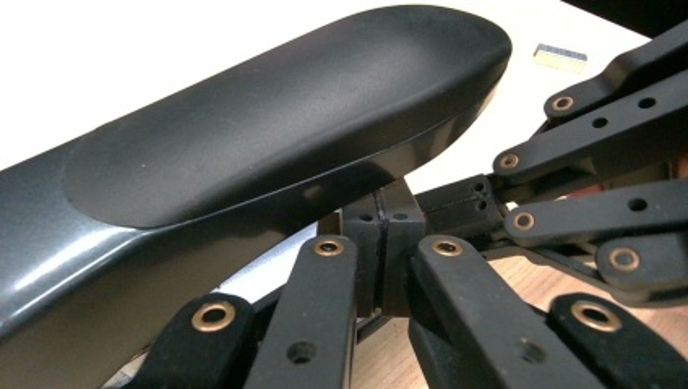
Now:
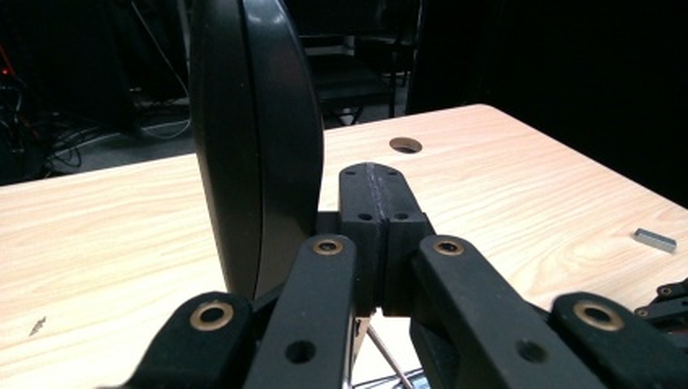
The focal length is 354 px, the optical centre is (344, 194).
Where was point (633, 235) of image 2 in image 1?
[533, 55]
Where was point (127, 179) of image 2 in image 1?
out of view
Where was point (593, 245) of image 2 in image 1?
hidden
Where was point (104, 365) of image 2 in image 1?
out of view
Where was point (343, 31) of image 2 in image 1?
out of view
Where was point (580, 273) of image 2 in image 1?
hidden
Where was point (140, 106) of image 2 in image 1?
out of view
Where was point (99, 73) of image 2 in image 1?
out of view
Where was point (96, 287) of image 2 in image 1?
out of view
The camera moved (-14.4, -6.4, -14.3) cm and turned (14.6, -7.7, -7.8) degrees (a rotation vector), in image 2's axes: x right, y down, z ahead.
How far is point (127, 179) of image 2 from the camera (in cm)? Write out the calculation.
Same point in image 1: out of view, so can't triangulate
Estimated depth ≈ 42.1 cm
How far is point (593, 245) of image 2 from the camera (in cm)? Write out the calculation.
Same point in image 1: hidden, so can't triangulate
Estimated depth ≈ 38.3 cm
